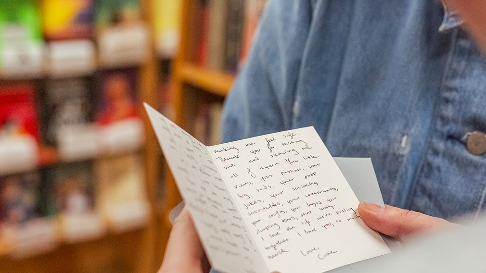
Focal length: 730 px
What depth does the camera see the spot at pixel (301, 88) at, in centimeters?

about 64.9 centimeters

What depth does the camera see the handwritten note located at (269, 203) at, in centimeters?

about 50.2 centimeters

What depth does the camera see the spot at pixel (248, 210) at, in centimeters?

about 49.2 centimeters

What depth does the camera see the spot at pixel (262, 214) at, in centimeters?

about 49.5 centimeters

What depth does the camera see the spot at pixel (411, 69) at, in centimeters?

about 60.0 centimeters

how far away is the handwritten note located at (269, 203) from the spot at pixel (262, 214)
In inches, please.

about 0.4 inches

